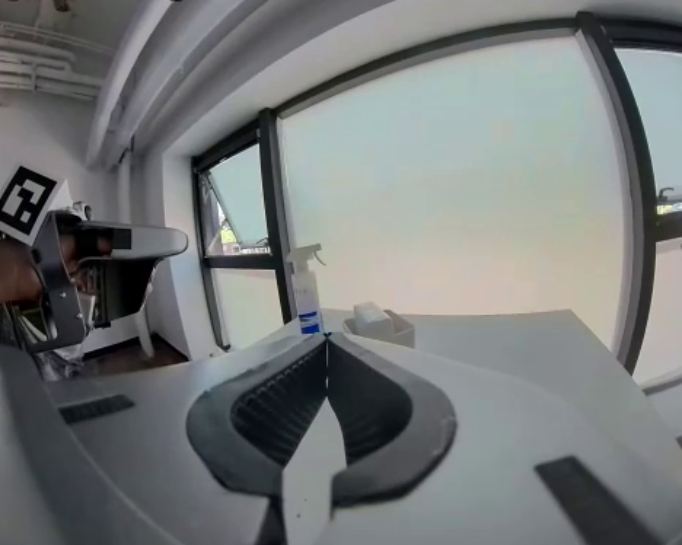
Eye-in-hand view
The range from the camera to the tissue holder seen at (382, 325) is 43.9 cm.
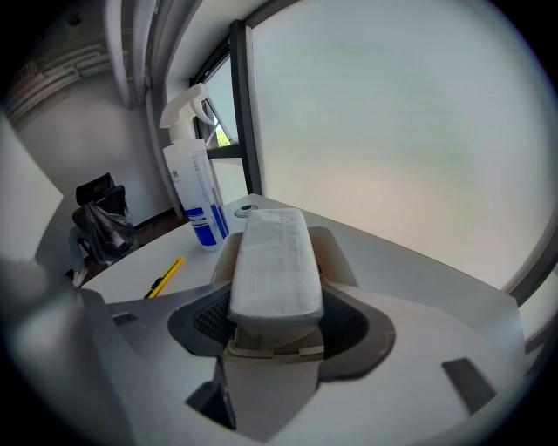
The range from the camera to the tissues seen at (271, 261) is 8.5 cm.
